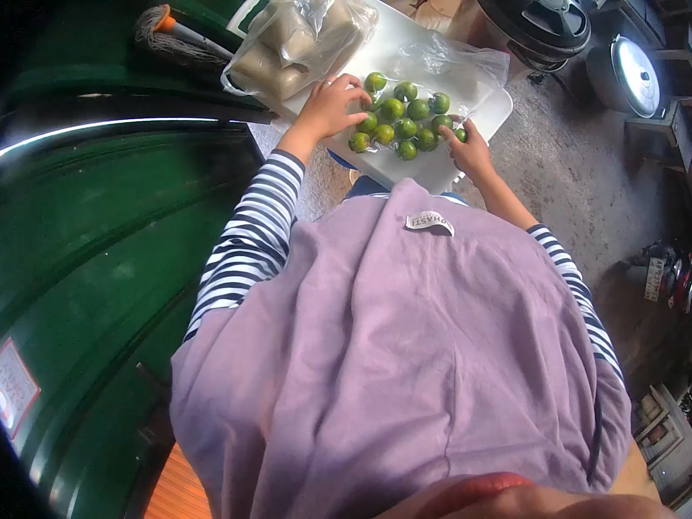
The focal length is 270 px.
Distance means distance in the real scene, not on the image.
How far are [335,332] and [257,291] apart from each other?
10.0 cm

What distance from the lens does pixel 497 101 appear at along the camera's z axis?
415mm

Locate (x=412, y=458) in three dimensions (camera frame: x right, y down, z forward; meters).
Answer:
(0.032, 0.107, 0.111)

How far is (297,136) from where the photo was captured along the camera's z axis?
0.374 meters

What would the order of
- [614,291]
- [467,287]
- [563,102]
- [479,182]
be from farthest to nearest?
[614,291], [563,102], [479,182], [467,287]

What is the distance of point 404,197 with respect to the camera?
247 mm

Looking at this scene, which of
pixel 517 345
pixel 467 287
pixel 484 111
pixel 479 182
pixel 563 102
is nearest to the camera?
pixel 517 345

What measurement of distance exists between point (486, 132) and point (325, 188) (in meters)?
0.961

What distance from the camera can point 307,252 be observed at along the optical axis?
21.8cm

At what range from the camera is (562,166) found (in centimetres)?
110.6

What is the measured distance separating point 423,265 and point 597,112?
1877 millimetres

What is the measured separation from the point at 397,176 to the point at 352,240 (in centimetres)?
34.8

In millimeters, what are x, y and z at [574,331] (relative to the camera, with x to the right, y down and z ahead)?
(183, 59, 151)

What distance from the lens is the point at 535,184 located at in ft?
3.836

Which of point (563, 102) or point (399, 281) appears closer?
point (399, 281)

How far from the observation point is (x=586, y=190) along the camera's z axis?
3.638 feet

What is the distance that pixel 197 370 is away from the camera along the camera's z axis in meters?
0.166

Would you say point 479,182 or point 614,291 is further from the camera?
point 614,291

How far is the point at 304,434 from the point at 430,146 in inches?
19.10

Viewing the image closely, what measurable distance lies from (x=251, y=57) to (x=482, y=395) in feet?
1.989

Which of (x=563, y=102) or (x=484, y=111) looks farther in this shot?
(x=563, y=102)

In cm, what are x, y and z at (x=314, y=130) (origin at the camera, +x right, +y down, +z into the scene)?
(-5.3, -20.0, 37.8)

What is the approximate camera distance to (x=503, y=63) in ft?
1.069
